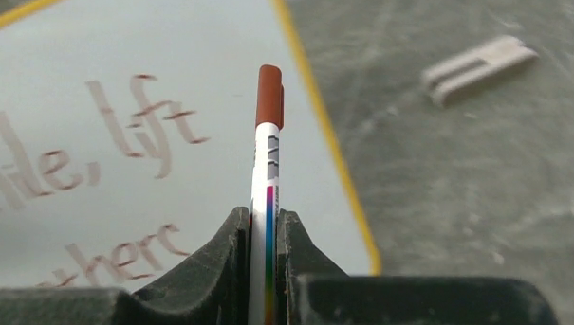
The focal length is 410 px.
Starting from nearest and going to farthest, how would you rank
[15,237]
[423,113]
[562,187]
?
[15,237] → [562,187] → [423,113]

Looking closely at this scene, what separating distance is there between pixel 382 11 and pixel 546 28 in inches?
7.67

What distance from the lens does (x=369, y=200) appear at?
39.3 cm

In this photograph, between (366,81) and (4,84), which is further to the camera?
(366,81)

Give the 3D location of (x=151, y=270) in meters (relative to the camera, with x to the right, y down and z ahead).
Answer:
(-0.104, 0.083, 0.313)

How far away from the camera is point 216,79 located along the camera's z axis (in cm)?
27.8

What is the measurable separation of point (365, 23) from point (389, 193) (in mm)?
269

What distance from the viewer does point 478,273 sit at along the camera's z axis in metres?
0.324

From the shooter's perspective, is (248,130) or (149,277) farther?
(149,277)

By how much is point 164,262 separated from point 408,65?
1.137 ft

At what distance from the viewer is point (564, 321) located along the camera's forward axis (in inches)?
11.35

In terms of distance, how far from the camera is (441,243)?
1.141 ft

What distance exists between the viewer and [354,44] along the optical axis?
0.534m

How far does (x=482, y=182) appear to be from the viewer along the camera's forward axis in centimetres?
36.9

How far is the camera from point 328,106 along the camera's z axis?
1.578ft

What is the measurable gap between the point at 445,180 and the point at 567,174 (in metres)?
0.099

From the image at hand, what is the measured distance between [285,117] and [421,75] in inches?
9.79

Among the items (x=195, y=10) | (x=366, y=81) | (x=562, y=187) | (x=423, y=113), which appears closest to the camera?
(x=195, y=10)

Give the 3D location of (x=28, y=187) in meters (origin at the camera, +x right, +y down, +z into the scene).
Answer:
(-0.188, 0.018, 0.296)

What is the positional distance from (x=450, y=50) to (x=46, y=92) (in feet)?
1.352

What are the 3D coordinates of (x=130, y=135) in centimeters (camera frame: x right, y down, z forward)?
(-11.0, -1.9, 28.7)

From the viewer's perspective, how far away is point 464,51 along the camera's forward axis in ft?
1.538

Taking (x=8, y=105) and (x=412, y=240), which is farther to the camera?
(x=412, y=240)
